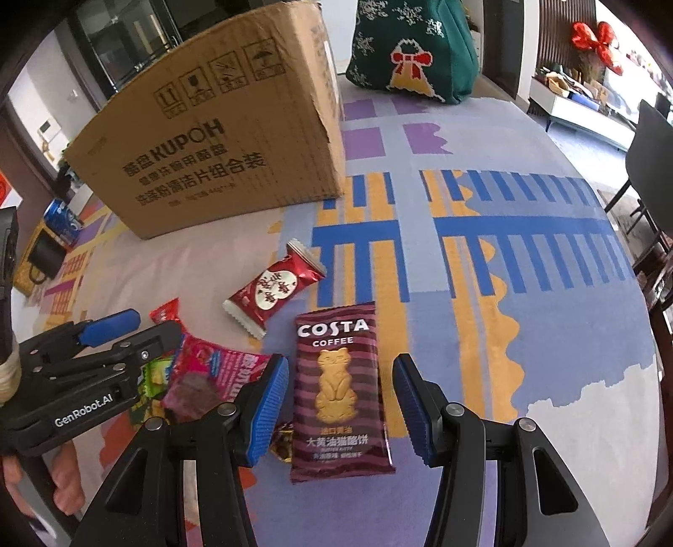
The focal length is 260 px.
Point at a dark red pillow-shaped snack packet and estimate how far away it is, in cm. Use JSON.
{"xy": [275, 289], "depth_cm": 14.5}
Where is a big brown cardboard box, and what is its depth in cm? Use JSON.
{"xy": [219, 139], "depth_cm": 13.3}
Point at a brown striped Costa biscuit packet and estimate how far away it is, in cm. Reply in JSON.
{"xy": [341, 399], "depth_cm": 11.1}
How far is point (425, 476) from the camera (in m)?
0.10
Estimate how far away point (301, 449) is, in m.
0.10
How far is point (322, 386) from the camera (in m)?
0.12
